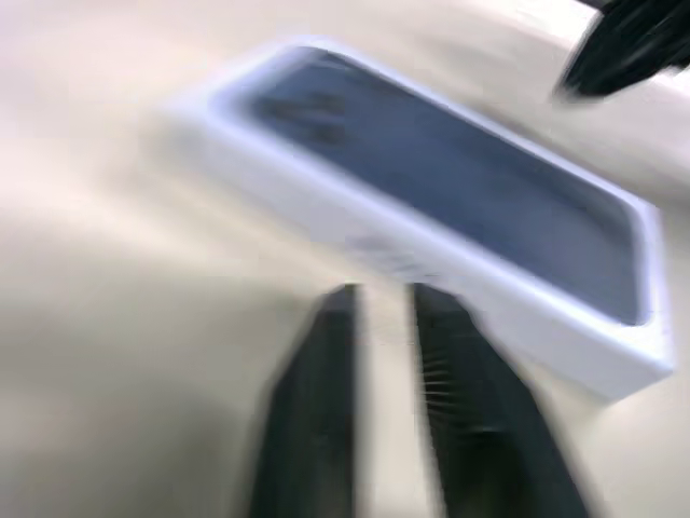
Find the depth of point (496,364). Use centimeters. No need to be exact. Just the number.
7

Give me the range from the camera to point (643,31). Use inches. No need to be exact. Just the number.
6

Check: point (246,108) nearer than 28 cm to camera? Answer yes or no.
yes

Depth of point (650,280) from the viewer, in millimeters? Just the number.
146

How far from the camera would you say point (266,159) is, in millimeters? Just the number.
132

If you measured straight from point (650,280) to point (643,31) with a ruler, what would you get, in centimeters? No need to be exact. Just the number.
9

